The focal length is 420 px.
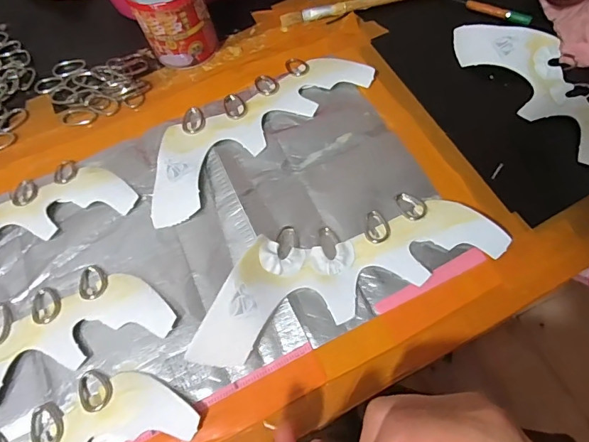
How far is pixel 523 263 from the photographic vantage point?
1.030 feet

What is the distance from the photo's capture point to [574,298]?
97.1 cm

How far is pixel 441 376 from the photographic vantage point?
37.28 inches

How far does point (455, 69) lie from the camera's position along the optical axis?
0.394m

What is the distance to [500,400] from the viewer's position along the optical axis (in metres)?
0.918

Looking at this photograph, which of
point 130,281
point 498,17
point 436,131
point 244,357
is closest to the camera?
point 244,357

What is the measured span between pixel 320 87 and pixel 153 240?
203mm

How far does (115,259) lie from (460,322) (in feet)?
0.870

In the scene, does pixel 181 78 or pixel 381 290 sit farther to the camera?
pixel 181 78

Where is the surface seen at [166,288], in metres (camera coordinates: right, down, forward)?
(-0.095, 0.050, 0.327)

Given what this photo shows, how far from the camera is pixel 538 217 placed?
32.8 cm

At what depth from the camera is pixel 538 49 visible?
375mm

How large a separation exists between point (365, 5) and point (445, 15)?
8.5 centimetres

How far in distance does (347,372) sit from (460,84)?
0.280 meters

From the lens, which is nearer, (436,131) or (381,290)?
(381,290)

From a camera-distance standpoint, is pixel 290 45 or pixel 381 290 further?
pixel 290 45

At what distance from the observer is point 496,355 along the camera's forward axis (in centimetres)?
96.1

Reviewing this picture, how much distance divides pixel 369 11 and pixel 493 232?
0.269 metres

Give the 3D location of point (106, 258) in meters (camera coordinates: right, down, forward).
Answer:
(-0.147, 0.028, 0.346)

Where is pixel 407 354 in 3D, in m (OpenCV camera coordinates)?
(0.080, 0.093, 0.297)

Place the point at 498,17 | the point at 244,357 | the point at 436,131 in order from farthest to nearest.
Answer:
the point at 498,17 > the point at 436,131 > the point at 244,357

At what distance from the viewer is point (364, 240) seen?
327 mm

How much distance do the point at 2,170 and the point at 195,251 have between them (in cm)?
20.3
